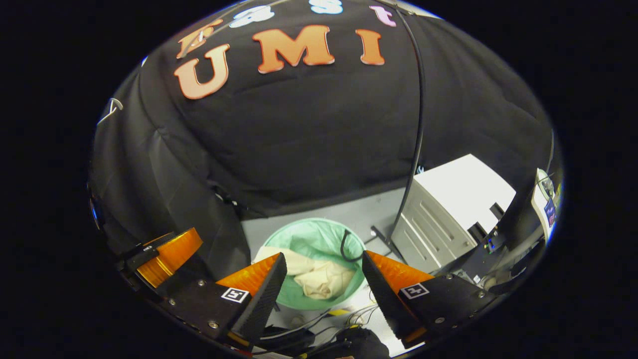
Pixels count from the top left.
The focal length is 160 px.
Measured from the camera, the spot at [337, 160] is 103.6 cm away.
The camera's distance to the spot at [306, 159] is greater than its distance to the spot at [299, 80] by 34.3 cm.
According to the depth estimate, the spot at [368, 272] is 12.2 cm from the camera.
